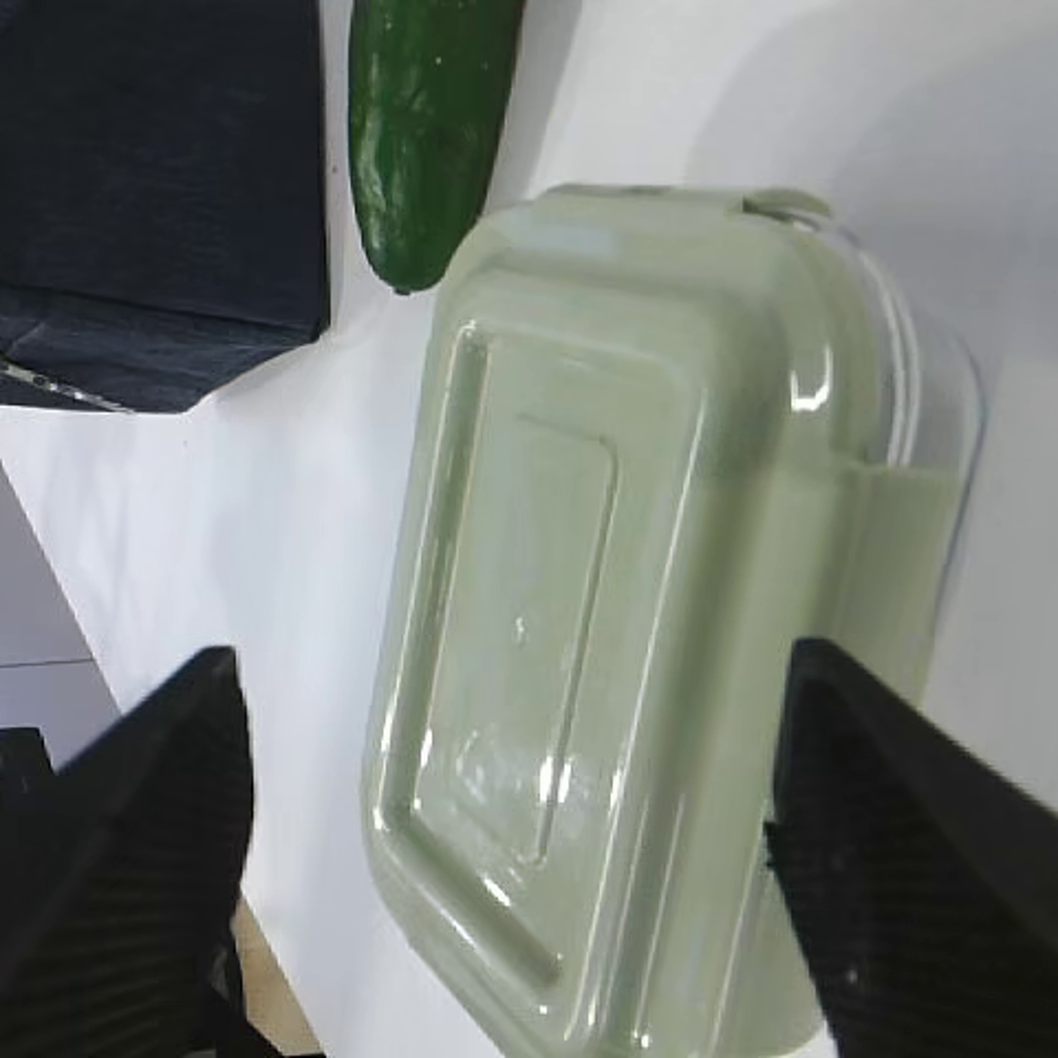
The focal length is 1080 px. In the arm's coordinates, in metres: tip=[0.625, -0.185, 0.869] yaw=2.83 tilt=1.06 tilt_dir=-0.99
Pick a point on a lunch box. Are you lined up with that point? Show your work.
Lunch box: pixel (622, 598)
Going straight down, the gripper lands at: (994, 691)
Offset right in the picture ≈ -0.022 m
Offset up in the picture ≈ 0.015 m
Picture right, in the arm's axes = (cos(yaw), sin(yaw)) = (cos(2.83), sin(2.83)) = (-0.952, 0.307)
Picture up, in the arm's axes = (-sin(yaw), cos(yaw)) = (-0.307, -0.952)
Move = offset right · picture right + offset up · picture up = -0.022 · (-0.952, 0.307) + 0.015 · (-0.307, -0.952) = (0.016, -0.021) m
Target = tip + move = (0.625, -0.185) + (0.016, -0.021) = (0.641, -0.206) m
Length of the move = √(0.016² + (-0.021)²) = 0.026 m
Lined up (within 0.02 m)? 0.026 ≥ 0.02, so no
